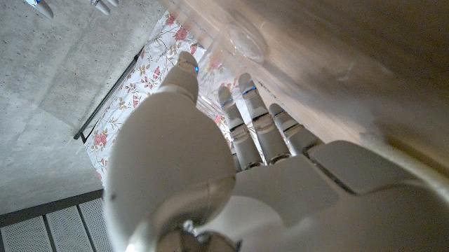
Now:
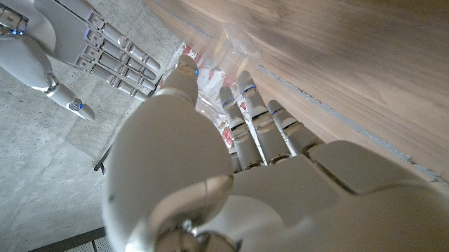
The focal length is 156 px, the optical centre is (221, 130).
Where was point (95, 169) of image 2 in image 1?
[74, 138]
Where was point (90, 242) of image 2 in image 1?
[74, 206]
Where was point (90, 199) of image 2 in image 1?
[71, 166]
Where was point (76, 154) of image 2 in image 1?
[52, 122]
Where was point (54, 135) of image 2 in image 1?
[26, 101]
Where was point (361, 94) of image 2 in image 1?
[294, 99]
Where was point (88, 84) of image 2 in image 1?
[60, 48]
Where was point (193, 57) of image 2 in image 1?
[178, 31]
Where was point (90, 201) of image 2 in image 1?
[72, 168]
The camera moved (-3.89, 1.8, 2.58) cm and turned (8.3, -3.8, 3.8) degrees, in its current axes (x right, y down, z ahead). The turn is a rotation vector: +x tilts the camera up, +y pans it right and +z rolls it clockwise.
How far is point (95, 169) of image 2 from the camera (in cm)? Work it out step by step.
In image 1: (74, 138)
Lens distortion: small
With the camera's turn undone = (74, 138) rotated by (-8.3, 3.8, -3.8) degrees = (91, 169)
Shift in x = 91 - 95 = -4 px, too small to triangulate
Estimated depth: about 94.2 cm
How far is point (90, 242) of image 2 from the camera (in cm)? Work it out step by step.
In image 1: (74, 206)
Lens distortion: small, but non-square pixels can throw off triangulation
Estimated depth: about 119.3 cm
